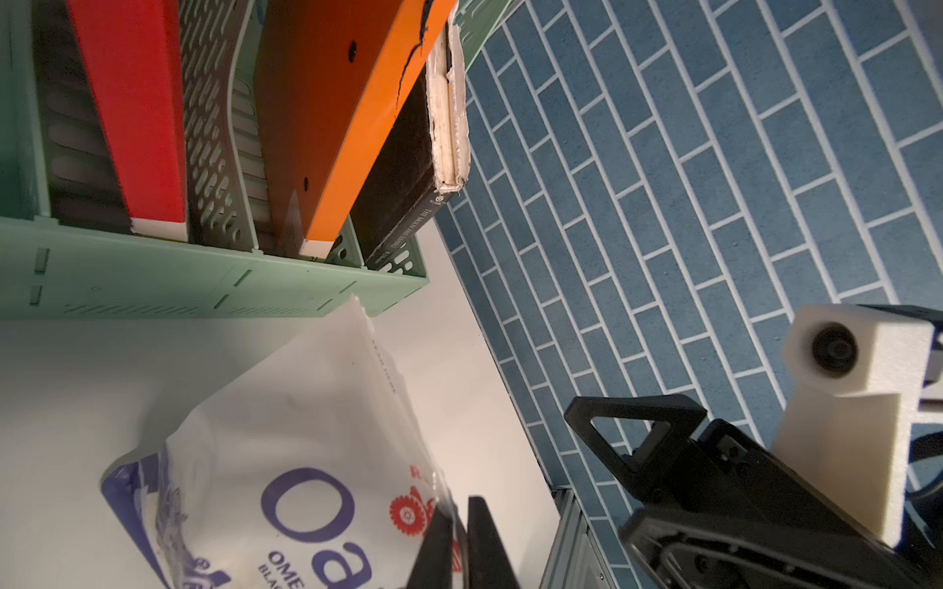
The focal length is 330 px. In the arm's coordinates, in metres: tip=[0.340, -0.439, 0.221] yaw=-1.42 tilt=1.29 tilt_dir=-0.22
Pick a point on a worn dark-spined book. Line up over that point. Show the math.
Worn dark-spined book: pixel (420, 166)
Spot straight below the gripper: (199, 542)
Gap right in the image ≈ -0.019 m (measured parallel to the ground, though from here the point appears right of the landing spot)
Gap up in the image ≈ 0.153 m
Image right, in the arm's axes = (cos(yaw), sin(yaw)) = (cos(-1.42), sin(-1.42)) = (0.150, -0.989)
Image up, in the arm's axes = (-sin(yaw), cos(yaw)) = (0.989, 0.150)
Move = gap right × image right + gap up × image up = -0.019 × (0.150, -0.989) + 0.153 × (0.989, 0.150) = (0.148, 0.042) m
Goal = tip + move = (0.340, -0.439) + (0.148, 0.042) = (0.488, -0.397) m
Distance to move = √(0.148² + 0.042²) = 0.154 m
Lined up already (within 0.02 m)? 0.154 ≥ 0.02, so no
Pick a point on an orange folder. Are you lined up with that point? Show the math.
Orange folder: pixel (342, 54)
Spot straight below the gripper: (199, 542)
Gap right in the image ≈ -0.074 m (measured parallel to the ground, though from here the point appears right of the landing spot)
Gap up in the image ≈ 0.167 m
Image right, in the arm's axes = (cos(yaw), sin(yaw)) = (cos(-1.42), sin(-1.42)) = (0.150, -0.989)
Image up, in the arm's axes = (-sin(yaw), cos(yaw)) = (0.989, 0.150)
Move = gap right × image right + gap up × image up = -0.074 × (0.150, -0.989) + 0.167 × (0.989, 0.150) = (0.154, 0.098) m
Goal = tip + move = (0.340, -0.439) + (0.154, 0.098) = (0.494, -0.341) m
Distance to move = √(0.154² + 0.098²) = 0.183 m
Lined up (within 0.02 m)? 0.183 ≥ 0.02, so no
